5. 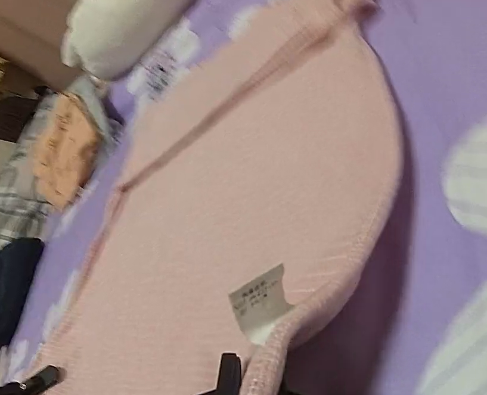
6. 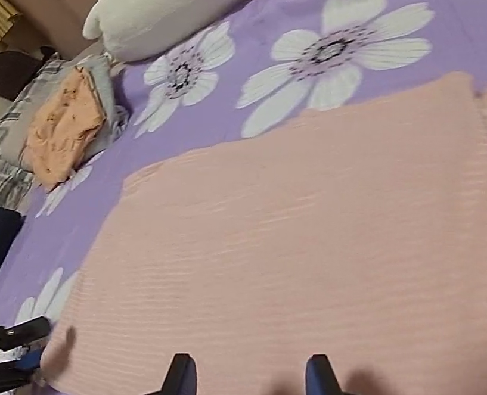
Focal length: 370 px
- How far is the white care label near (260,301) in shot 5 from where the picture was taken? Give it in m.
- roughly 0.160 m
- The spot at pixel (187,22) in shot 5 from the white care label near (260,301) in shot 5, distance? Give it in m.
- roughly 0.557 m
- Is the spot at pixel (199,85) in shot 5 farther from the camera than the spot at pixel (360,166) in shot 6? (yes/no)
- yes
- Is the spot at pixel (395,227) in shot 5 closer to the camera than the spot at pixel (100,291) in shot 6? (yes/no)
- yes
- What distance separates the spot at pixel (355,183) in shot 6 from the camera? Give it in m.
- roughly 0.213 m
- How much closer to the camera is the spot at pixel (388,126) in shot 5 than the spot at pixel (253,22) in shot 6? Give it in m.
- 0.342 m
